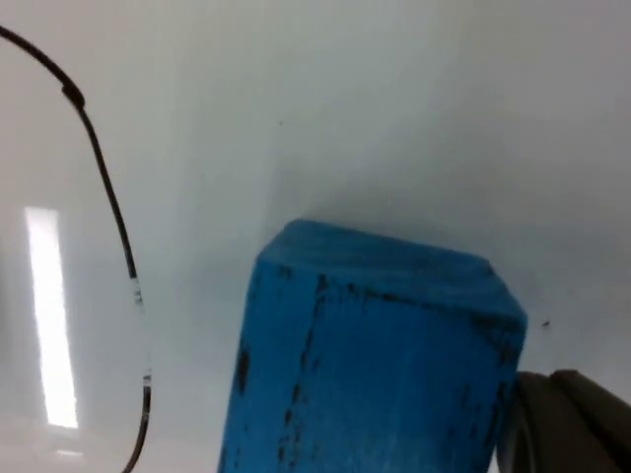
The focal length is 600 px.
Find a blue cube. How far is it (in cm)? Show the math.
Location: (371, 365)
Edge pixels: (240, 342), (512, 388)
Apparent span = √((512 − 240)² + (388 − 342)²) = 276 px
Physical span ≈ 4.7 cm
Depth = focal length × physical span / apparent span = 600 × 4.7 / 276 = 10.2 cm
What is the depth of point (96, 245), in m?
0.16
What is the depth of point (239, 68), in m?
0.15
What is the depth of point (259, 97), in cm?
14.9
